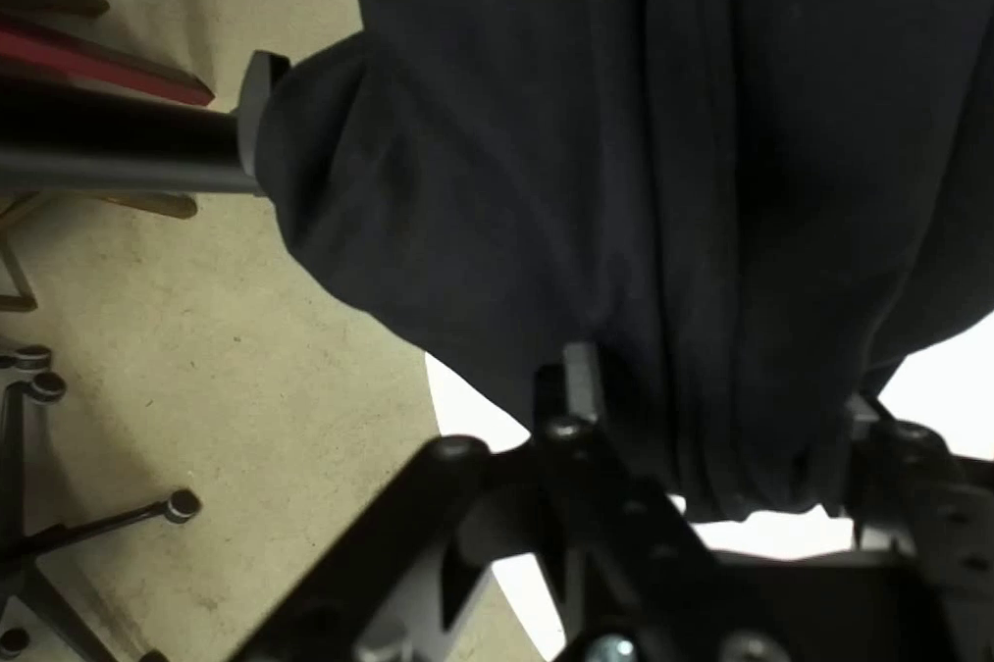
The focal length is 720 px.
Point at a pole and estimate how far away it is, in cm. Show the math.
Position in the image: (93, 143)
Opposite edges: (88, 189), (94, 91)
Size in pixels = √((94 - 88)² + (189 - 91)²) = 98 px
Physical size ≈ 2.7 cm
Depth = focal length · physical size / size in pixels = 720 · 2.7 / 98 = 19.8 cm
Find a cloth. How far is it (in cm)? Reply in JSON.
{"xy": [710, 201], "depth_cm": 12.9}
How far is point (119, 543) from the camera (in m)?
1.54
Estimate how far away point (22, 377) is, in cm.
154.1
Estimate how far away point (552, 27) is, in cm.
15.7
